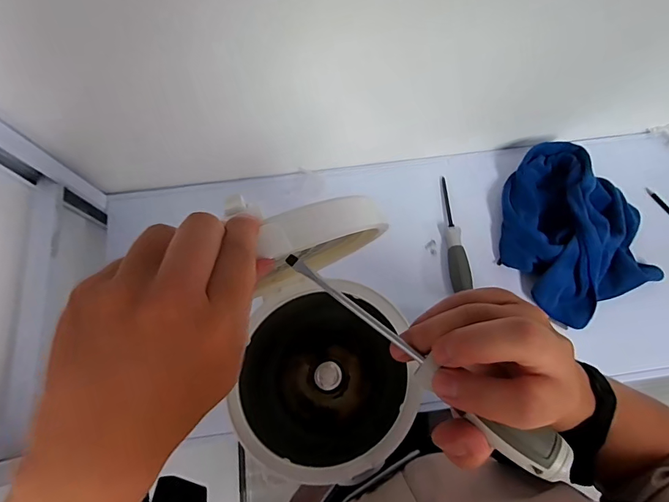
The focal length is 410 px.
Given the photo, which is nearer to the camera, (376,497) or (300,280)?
(376,497)

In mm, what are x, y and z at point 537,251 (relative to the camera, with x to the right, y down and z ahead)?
(308, 0, 589)

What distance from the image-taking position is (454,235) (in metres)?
0.642

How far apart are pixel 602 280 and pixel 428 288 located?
268 millimetres

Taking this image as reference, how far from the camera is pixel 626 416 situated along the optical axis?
33.0cm

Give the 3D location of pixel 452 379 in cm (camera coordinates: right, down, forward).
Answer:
(5.9, 6.4, 19.8)

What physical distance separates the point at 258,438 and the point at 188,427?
23.3 centimetres

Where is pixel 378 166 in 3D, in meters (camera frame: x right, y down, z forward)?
(0.078, -0.145, 0.697)

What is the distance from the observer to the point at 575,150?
0.632 m

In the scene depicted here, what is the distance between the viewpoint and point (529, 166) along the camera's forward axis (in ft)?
2.077

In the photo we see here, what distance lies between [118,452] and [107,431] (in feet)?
0.041

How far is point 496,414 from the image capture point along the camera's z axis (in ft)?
0.611

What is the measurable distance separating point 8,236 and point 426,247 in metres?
0.562

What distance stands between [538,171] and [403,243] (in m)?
0.249

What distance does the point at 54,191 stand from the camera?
62.5cm

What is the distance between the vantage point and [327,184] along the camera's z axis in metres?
0.686

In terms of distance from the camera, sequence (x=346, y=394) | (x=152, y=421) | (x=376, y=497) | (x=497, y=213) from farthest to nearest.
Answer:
(x=497, y=213)
(x=346, y=394)
(x=376, y=497)
(x=152, y=421)

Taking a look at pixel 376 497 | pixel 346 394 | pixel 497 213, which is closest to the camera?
pixel 376 497

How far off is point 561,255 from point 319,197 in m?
0.386

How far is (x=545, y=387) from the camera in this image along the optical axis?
0.627 ft

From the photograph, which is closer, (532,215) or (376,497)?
(376,497)

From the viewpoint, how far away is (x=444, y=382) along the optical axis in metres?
0.201

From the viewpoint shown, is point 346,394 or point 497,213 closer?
point 346,394
